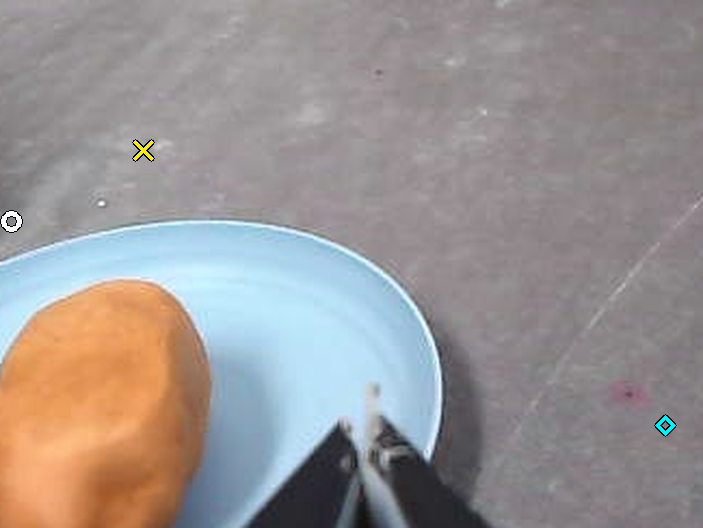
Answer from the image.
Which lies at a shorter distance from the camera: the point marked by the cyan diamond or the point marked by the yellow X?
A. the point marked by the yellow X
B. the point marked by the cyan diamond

B

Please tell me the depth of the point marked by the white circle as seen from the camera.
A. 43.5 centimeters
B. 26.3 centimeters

A

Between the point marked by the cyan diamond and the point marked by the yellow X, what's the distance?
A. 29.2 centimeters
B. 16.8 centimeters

A

